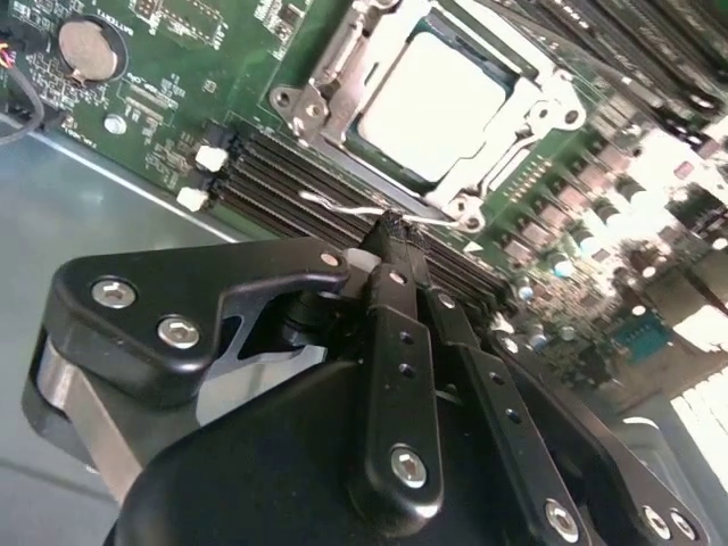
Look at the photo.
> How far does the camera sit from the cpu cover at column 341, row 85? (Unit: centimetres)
Approx. 16.1 cm
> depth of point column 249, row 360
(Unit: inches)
Approx. 3.9 in
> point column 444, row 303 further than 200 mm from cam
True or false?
False
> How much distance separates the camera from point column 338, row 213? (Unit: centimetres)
Approx. 19.6 cm
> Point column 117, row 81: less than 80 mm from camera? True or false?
False
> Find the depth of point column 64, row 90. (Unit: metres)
Approx. 0.173 m
